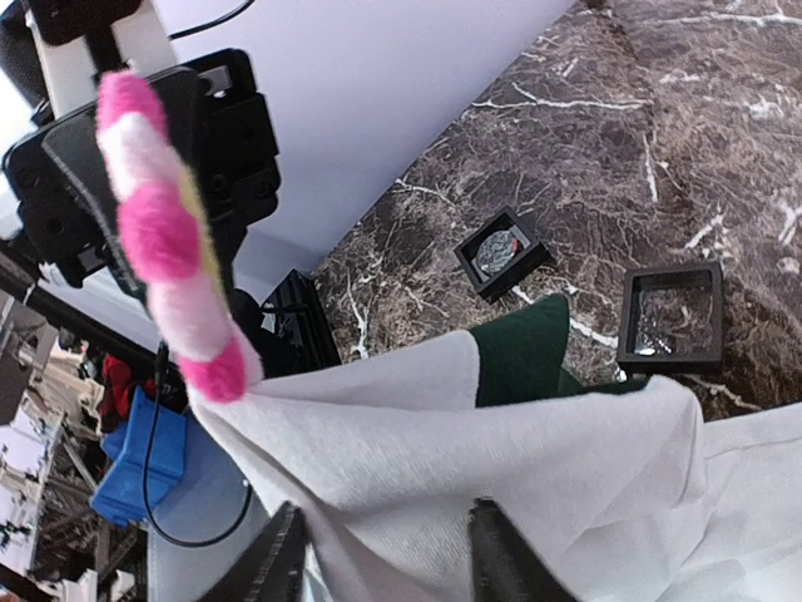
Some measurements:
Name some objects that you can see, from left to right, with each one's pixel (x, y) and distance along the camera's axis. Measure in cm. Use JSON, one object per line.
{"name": "blue plastic bin", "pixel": [119, 498], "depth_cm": 59.2}
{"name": "black square box", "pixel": [534, 253], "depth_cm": 34.0}
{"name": "black square box", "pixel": [707, 277], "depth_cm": 22.5}

